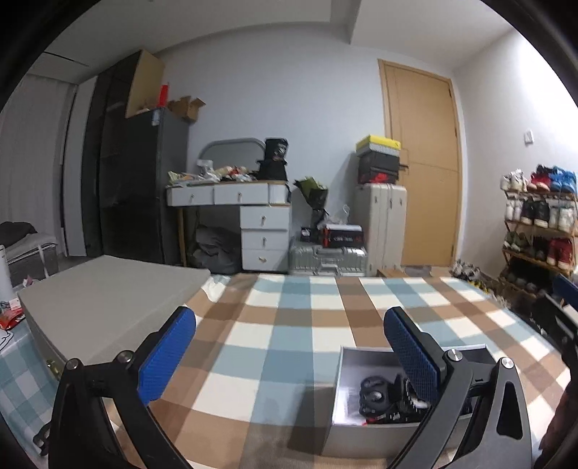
From where this photo was taken, how far away is the wooden door at (423, 162)?
Answer: 5.7 ft
From where this photo was taken, how far away is the flat grey case at (108, 303)?
Answer: 0.9 ft
From where this photo was taken, how far away is the checked tablecloth at (289, 325)?
Answer: 1.2 ft
